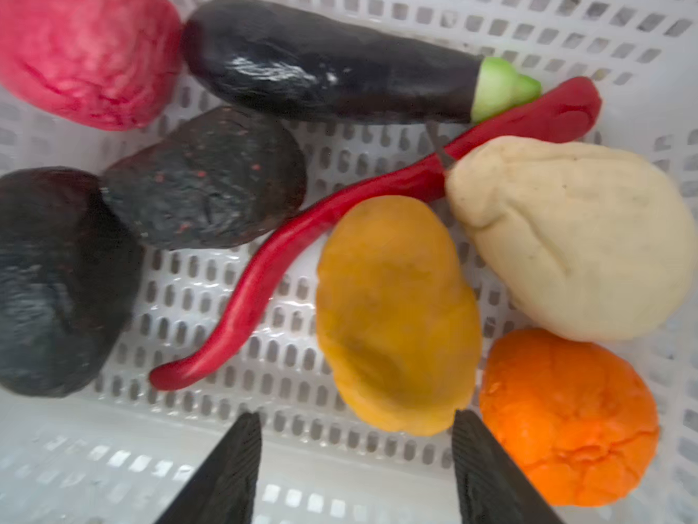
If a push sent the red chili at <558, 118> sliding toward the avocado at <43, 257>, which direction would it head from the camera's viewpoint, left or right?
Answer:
left
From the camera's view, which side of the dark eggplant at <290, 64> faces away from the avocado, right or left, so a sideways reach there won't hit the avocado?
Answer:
right
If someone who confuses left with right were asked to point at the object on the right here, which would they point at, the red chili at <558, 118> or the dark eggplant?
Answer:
the dark eggplant
